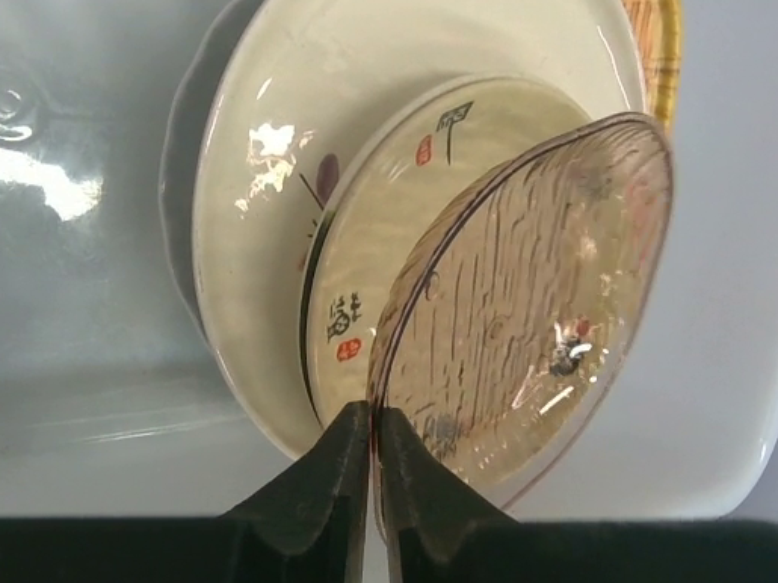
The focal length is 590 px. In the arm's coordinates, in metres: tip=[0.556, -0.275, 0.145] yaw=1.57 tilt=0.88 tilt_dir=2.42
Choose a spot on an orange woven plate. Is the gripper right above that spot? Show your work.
Orange woven plate: at (657, 24)
Spot straight below the gripper: (276, 371)
Offset right in the image ≈ 0.186 m
Offset up in the image ≈ 0.127 m
Image right, in the arm's axes = (cos(yaw), sin(yaw)) = (cos(1.57), sin(1.57)) = (0.001, 1.000)
Image up, in the arm's axes = (-sin(yaw), cos(yaw)) = (-1.000, 0.001)
Move = offset right × image right + offset up × image up = 0.186 × (0.001, 1.000) + 0.127 × (-1.000, 0.001) = (-0.127, 0.186) m
New position = tip + move = (0.556, -0.275) + (-0.127, 0.186) = (0.429, -0.089) m
Distance to move = √((-0.127)² + 0.186²) = 0.225 m
Lined up (within 0.02 m)? 0.225 ≥ 0.02, so no
